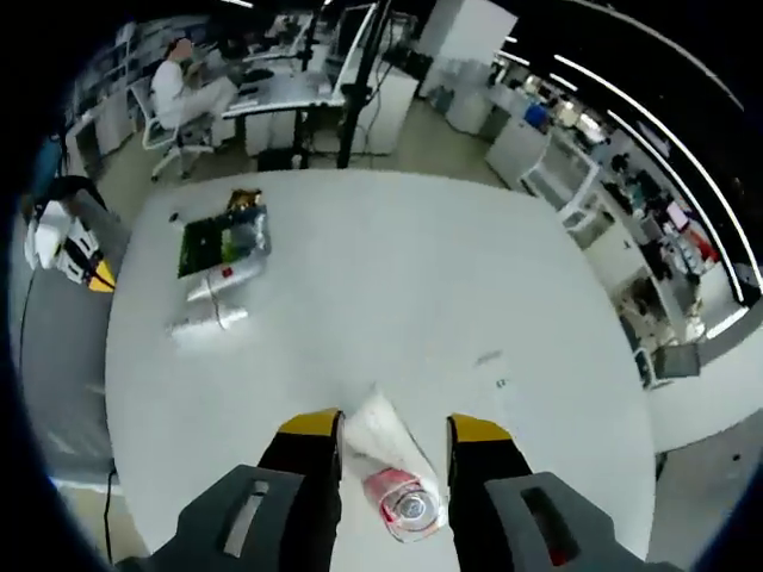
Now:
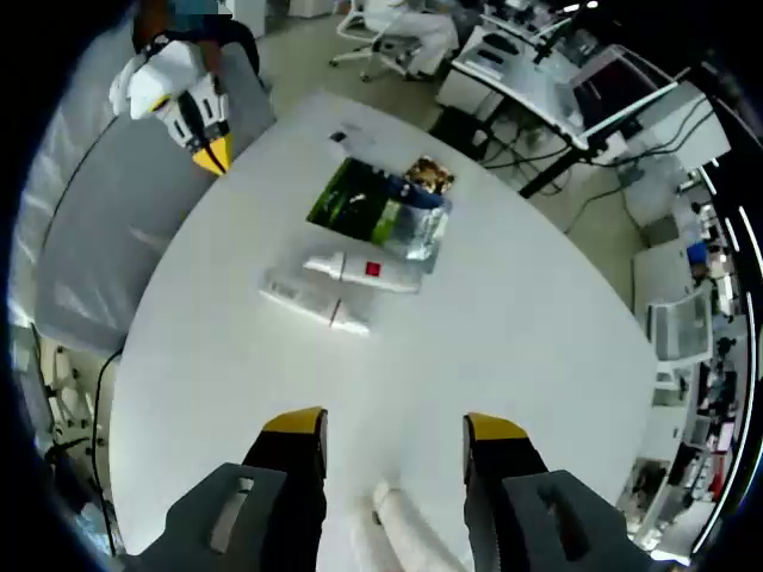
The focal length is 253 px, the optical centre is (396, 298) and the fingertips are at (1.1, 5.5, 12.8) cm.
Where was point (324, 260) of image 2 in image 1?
[197, 289]
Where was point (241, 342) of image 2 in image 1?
[177, 383]
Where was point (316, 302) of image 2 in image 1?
[203, 314]
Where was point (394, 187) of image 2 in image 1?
[222, 222]
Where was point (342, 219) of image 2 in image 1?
[199, 261]
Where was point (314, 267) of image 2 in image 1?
[193, 298]
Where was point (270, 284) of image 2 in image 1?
[170, 325]
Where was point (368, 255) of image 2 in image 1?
[222, 267]
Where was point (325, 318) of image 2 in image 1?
[214, 321]
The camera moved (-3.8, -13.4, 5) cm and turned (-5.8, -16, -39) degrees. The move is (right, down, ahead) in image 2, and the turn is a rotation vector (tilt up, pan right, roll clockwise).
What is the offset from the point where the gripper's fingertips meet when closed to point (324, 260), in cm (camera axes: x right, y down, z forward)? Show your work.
In image 1: (197, 289)
Lens distortion: too large to triangulate
Estimated depth ≈ 24.3 cm
Right of the camera ≈ -7.2 cm
Down from the camera ≈ -3.8 cm
Offset = (right, down, depth) - fingertips = (-7.2, -3.8, 24.3) - (1.1, 5.5, 12.8) = (-8.3, -9.3, 11.5) cm
Between the fingers? no
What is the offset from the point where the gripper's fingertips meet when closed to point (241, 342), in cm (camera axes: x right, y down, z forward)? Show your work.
In image 1: (177, 383)
Lens distortion: too large to triangulate
Estimated depth ≈ 22.6 cm
Right of the camera ≈ -16.3 cm
Down from the camera ≈ 4.6 cm
Offset = (right, down, depth) - fingertips = (-16.3, 4.6, 22.6) - (1.1, 5.5, 12.8) = (-17.4, -0.9, 9.8) cm
Between the fingers? no
